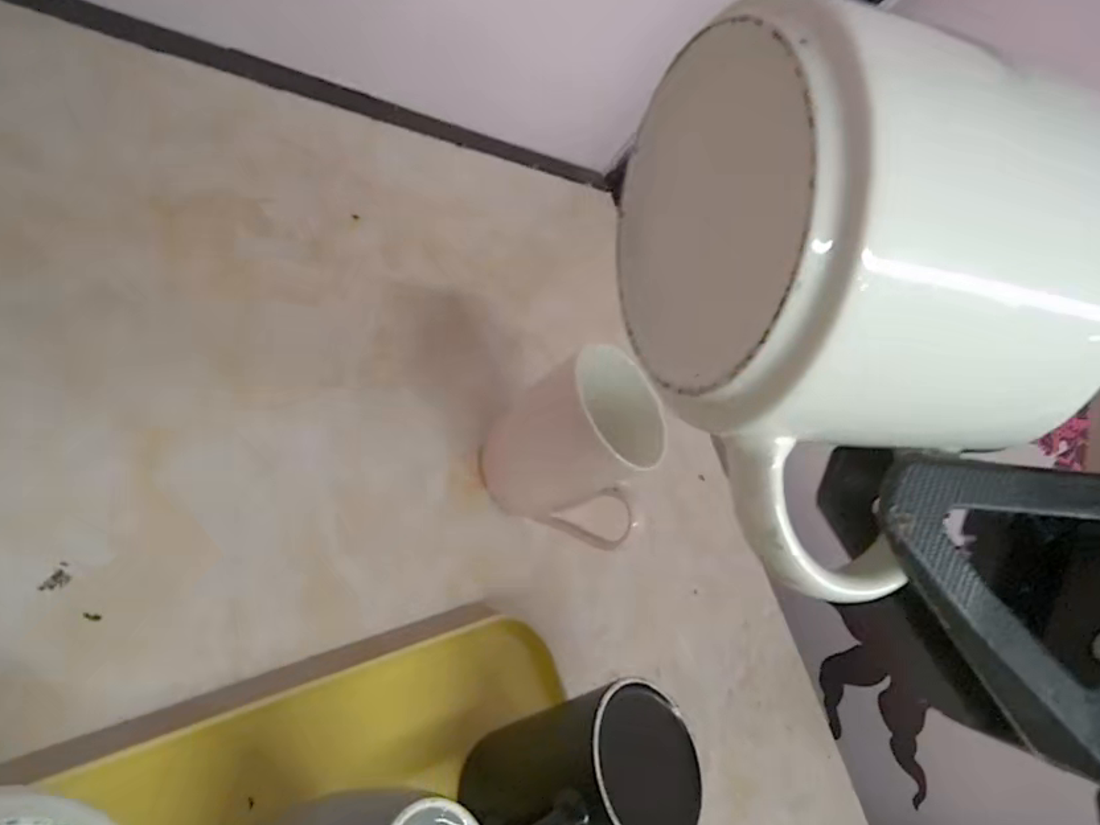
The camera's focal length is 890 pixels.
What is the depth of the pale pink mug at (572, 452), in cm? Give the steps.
True span ≈ 11.2 cm
Edges: (545, 524), (612, 347)
Span in the image = √((612 - 545)² + (524 - 347)²) = 189 px
Distance from the camera = focal length · true span / span in the image = 890 · 11.2 / 189 = 52.7 cm
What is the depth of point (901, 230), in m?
0.146
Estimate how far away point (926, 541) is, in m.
0.187
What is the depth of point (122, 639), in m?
0.366
